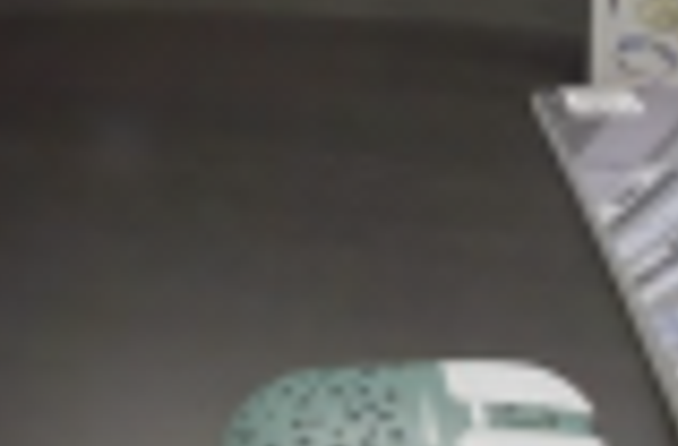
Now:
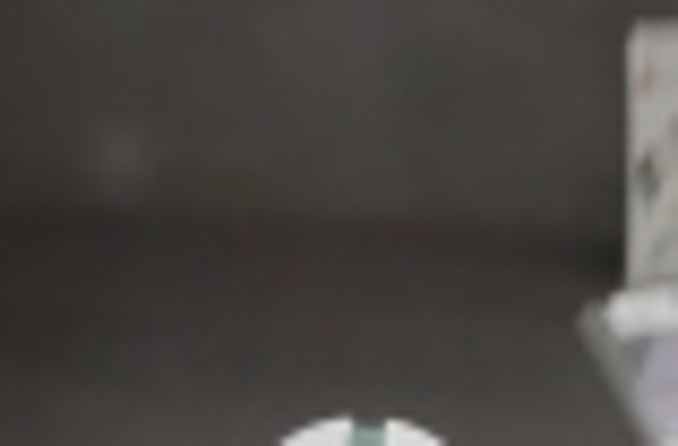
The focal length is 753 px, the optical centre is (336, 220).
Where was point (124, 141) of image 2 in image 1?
out of view
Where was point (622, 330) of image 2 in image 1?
[573, 108]
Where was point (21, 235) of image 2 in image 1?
[4, 37]
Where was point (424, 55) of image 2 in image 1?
out of view
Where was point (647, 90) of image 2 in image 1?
out of view
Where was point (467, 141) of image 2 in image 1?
out of view
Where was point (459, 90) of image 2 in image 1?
out of view
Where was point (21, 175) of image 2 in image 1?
out of view
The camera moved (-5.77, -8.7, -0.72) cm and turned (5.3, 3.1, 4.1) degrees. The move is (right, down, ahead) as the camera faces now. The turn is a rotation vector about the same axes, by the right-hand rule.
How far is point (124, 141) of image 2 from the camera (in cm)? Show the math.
Match in image 1: out of view, so can't triangulate
Estimated depth ≈ 54.7 cm
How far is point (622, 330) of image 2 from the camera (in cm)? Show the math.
Match in image 1: (573, 108)
Lens distortion: too large to triangulate
Estimated depth ≈ 38.6 cm
